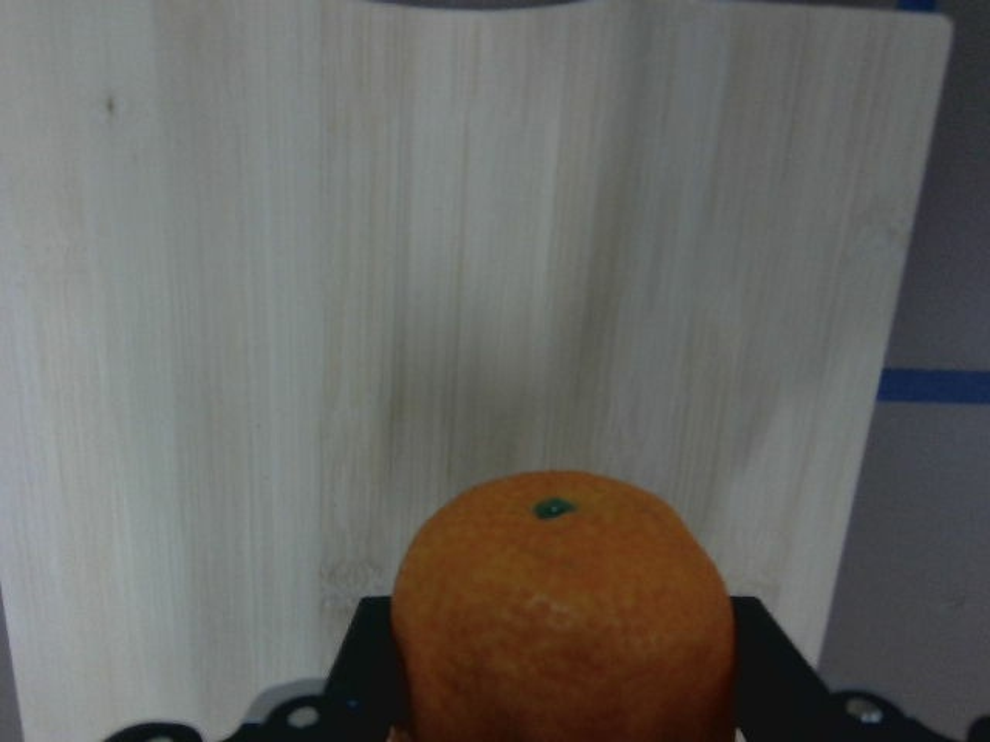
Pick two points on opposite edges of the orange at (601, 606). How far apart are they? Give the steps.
Actual size: about 6.5 cm
Endpoints: (393, 606), (730, 606)
Apparent size = 730 - 393 = 337 px
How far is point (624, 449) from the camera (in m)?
0.20
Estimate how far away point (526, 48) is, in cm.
17.3
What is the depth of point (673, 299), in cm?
19.0
